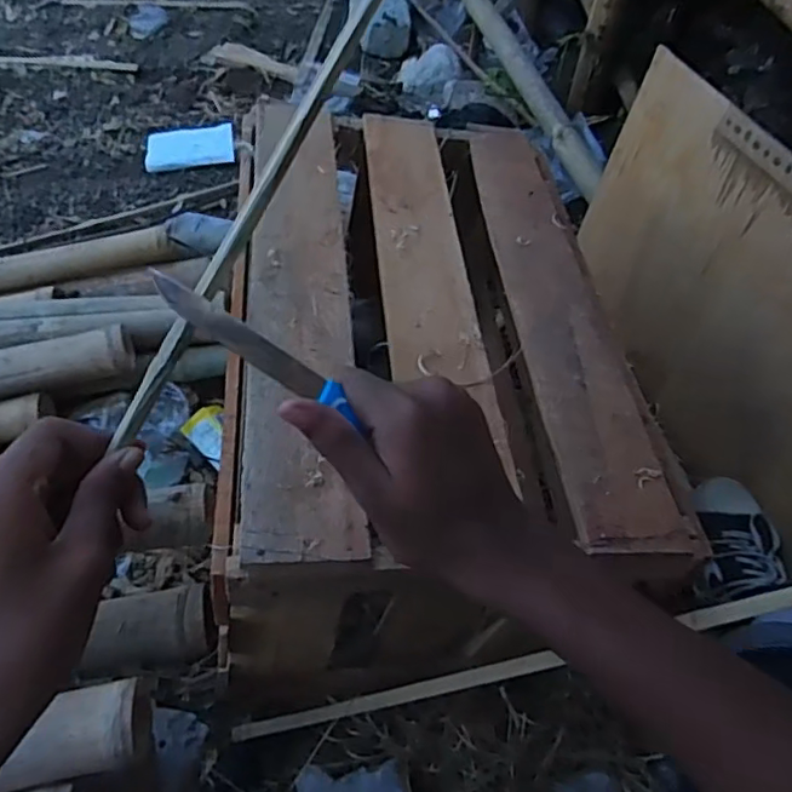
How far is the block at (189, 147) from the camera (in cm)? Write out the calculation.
Endpoints: (145, 154), (234, 142)
Real span ~ 18.9 cm
Apparent span = sqrt((234 - 145)**2 + (154 - 142)**2) = 90 px
Focal length ~ 680 px
Distance from the camera = focal length * real span / apparent span = 680 * 18.9 / 90 = 142.8 cm
